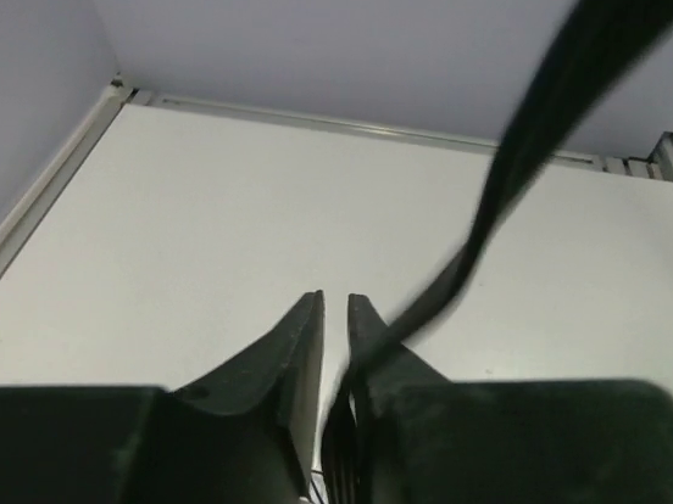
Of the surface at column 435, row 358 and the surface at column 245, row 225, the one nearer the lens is the surface at column 435, row 358.
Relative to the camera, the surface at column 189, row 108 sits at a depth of 64.2 centimeters.
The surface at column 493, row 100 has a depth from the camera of 60.1 centimeters.
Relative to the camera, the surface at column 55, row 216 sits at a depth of 50.6 centimeters.
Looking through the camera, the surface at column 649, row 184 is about 56.6 centimeters away.
